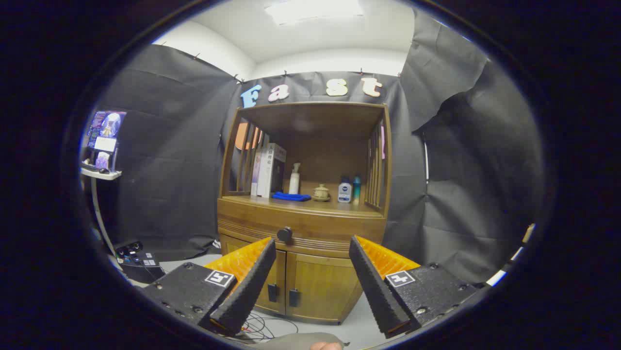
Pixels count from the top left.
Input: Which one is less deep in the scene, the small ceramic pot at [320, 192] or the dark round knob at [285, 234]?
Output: The dark round knob
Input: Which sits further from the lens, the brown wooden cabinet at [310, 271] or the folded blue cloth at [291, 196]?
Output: The folded blue cloth
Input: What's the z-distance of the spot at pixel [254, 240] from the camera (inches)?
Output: 16.8 inches
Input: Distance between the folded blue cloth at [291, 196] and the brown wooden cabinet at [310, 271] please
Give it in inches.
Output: 14.2 inches
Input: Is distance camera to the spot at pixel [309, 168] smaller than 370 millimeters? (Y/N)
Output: N
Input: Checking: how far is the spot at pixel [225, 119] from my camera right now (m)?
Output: 1.250 meters
